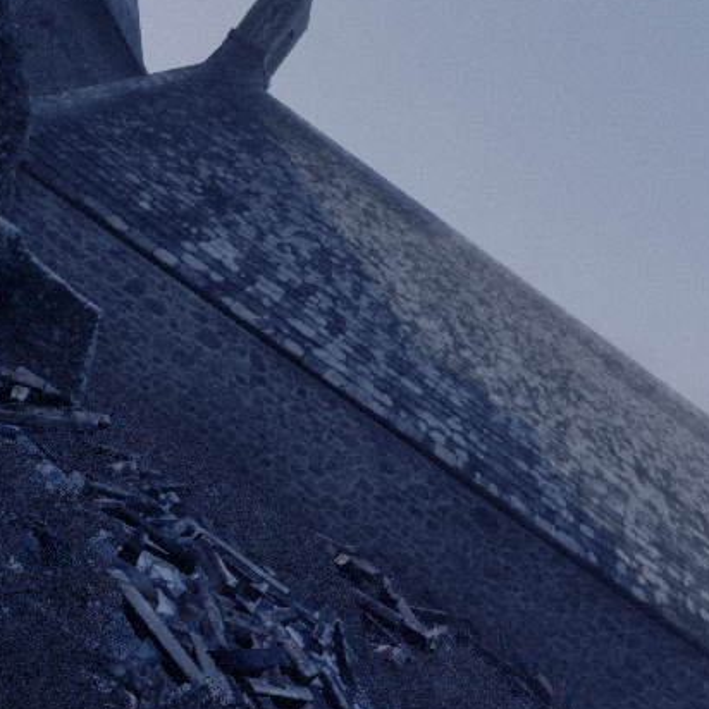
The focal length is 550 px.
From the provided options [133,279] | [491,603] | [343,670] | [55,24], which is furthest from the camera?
[55,24]

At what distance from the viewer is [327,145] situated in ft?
56.2

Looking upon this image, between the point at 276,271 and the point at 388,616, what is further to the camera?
the point at 276,271

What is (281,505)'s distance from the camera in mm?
10242

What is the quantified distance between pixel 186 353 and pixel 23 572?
6.84m

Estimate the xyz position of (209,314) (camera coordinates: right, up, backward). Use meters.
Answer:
(-2.90, 0.81, -10.71)

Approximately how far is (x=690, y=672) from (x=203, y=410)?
11.2 meters

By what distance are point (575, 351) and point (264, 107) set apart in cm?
1203

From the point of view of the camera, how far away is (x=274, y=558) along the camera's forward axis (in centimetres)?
812

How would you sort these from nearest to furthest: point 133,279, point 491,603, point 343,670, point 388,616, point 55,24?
1. point 343,670
2. point 388,616
3. point 133,279
4. point 491,603
5. point 55,24

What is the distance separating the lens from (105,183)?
1093 cm

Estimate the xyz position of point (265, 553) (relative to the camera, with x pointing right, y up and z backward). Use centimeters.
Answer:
(-128, -281, -777)

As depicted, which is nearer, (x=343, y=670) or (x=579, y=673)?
(x=343, y=670)

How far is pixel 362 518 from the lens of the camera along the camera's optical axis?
11034 millimetres

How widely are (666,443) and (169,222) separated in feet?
48.7

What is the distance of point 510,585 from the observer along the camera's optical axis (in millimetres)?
11378

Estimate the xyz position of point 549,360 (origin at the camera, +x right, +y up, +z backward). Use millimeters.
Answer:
(5430, -153, -15890)

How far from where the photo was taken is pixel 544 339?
1658cm

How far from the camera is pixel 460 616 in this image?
36.9 ft

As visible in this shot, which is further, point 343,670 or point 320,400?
point 320,400

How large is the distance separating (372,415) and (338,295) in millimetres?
3157

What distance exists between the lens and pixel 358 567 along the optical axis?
30.9 ft

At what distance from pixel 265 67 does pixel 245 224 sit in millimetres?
7384
